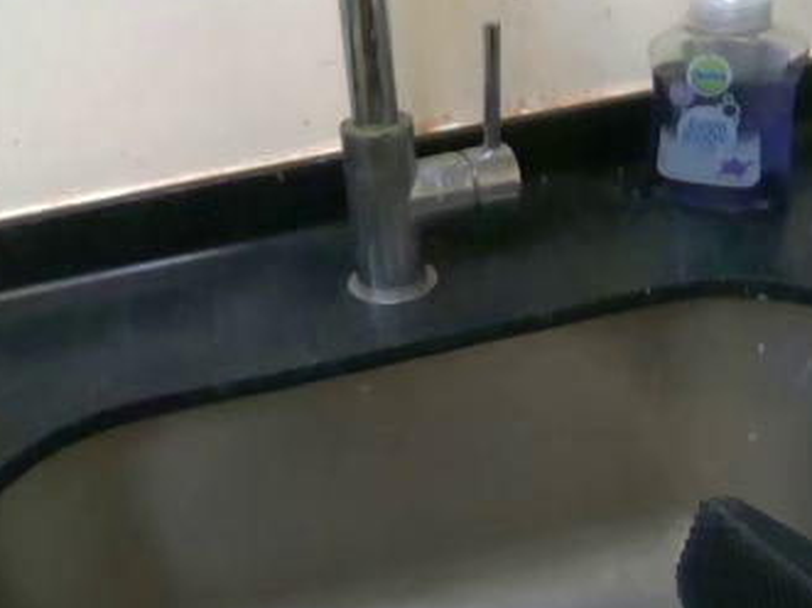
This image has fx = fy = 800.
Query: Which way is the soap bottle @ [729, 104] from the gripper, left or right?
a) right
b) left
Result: a
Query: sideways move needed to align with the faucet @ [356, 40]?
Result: Right: 0.7 cm
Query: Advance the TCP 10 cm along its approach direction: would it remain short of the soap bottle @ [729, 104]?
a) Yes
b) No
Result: a
